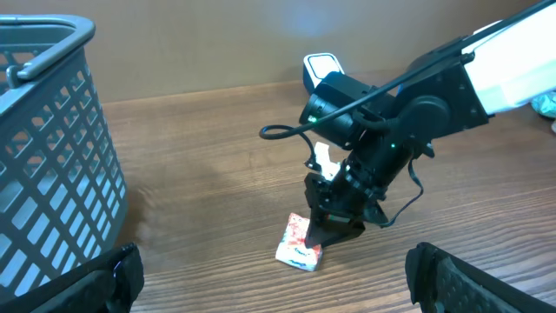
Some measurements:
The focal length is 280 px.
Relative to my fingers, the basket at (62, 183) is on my left.
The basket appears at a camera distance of 277 mm.
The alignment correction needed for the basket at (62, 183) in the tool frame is 214 mm left and 72 mm down.
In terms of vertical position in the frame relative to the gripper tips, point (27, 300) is further down.
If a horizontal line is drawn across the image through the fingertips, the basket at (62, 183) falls above it.
